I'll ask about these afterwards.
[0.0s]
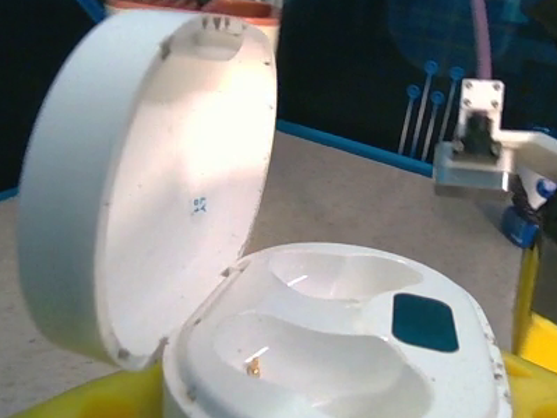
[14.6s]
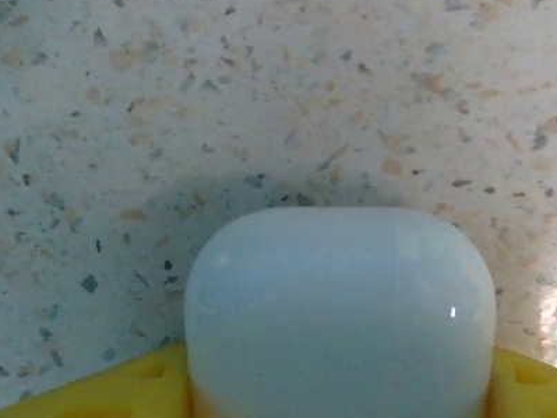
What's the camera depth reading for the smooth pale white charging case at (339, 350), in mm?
about 72 mm
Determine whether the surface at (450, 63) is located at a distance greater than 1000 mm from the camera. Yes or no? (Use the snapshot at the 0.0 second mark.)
no
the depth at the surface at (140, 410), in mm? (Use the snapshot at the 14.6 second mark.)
about 72 mm
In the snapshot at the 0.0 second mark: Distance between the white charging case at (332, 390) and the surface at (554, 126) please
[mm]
about 717 mm
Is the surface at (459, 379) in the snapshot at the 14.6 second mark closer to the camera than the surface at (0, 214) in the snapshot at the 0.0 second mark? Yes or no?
yes
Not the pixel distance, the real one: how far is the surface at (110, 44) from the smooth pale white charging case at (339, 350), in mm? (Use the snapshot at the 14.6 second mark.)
about 57 mm
